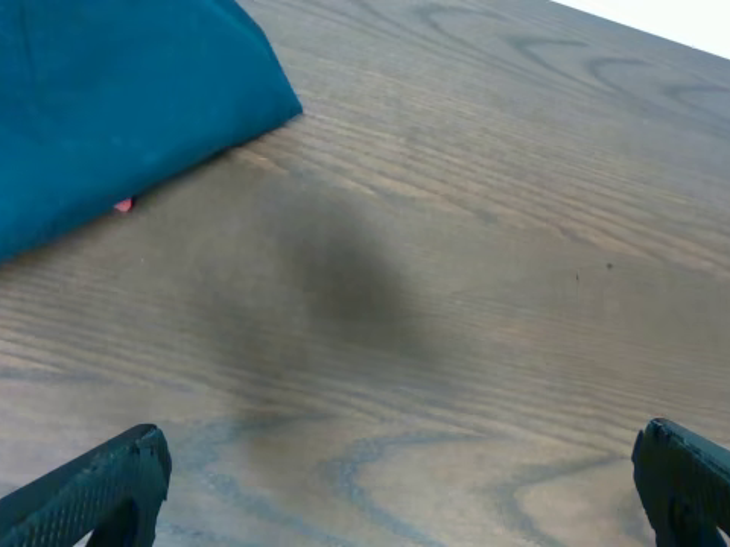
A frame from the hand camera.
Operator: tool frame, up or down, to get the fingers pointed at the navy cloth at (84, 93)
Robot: up
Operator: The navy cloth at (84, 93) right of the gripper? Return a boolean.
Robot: False
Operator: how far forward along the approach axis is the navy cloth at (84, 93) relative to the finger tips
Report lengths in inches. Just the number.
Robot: 9.6
